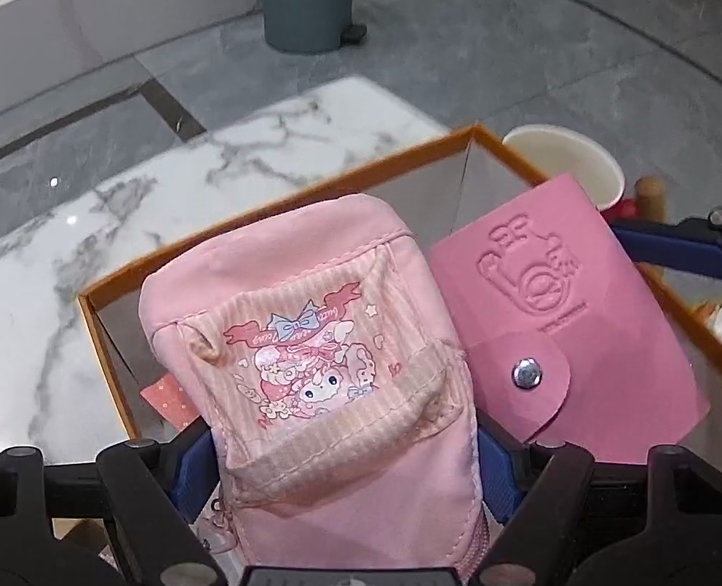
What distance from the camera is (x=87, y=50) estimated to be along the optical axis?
126.3cm

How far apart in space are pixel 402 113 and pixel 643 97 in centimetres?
121.7

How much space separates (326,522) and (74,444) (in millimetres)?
221

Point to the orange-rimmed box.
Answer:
[275,200]

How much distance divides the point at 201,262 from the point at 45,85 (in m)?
1.49

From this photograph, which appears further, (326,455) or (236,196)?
(236,196)

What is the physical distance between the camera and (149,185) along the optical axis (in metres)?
0.41

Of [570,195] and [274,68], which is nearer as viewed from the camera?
[570,195]

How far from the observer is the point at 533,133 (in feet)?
1.06

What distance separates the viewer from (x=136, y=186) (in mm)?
410

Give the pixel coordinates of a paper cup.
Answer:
(567, 163)

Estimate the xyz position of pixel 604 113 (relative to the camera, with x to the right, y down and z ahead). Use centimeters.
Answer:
(62.7, -46.0, 125.7)

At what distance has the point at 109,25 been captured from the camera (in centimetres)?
125.8

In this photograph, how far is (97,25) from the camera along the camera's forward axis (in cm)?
123.6

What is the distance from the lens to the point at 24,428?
277 mm

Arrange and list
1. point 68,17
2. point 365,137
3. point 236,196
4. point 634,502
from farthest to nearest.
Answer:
point 68,17 > point 365,137 > point 236,196 > point 634,502

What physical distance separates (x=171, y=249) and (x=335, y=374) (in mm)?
119

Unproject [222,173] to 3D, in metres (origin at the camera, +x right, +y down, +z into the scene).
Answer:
(-0.110, -0.096, 0.420)

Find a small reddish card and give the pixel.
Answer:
(163,397)

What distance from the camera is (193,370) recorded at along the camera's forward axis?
0.416ft

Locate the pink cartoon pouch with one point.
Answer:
[319,355]
